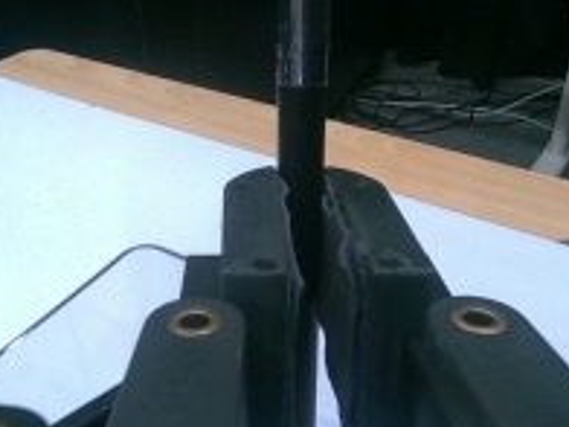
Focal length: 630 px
Pixel (x=242, y=74) lies at roughly 63.4in from the camera.
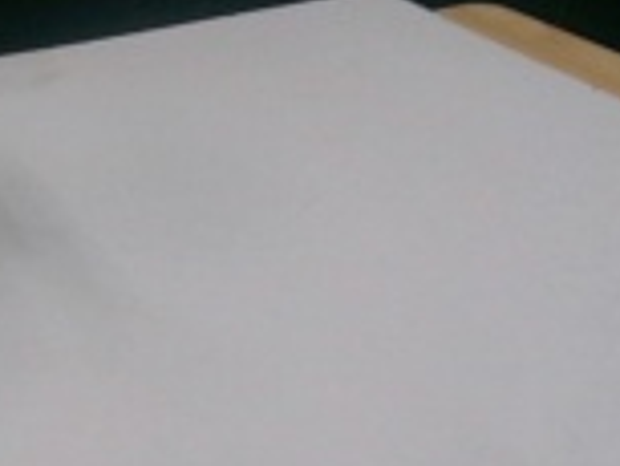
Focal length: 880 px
Pixel (x=184, y=168) lies at roughly 16.1in from the camera.
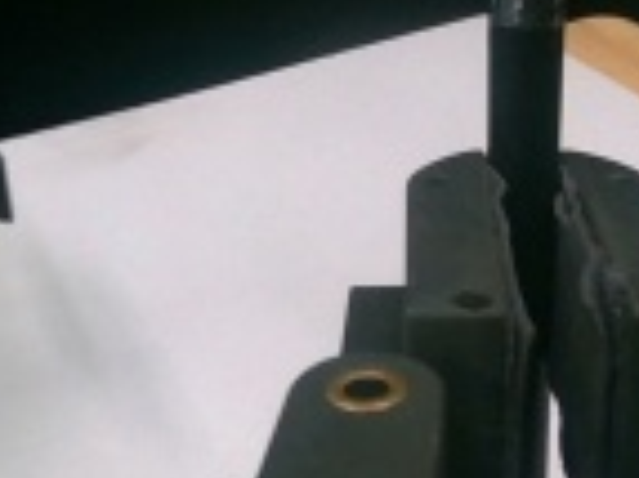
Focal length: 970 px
Pixel (x=2, y=355) lies at roughly 16.0in from the camera.
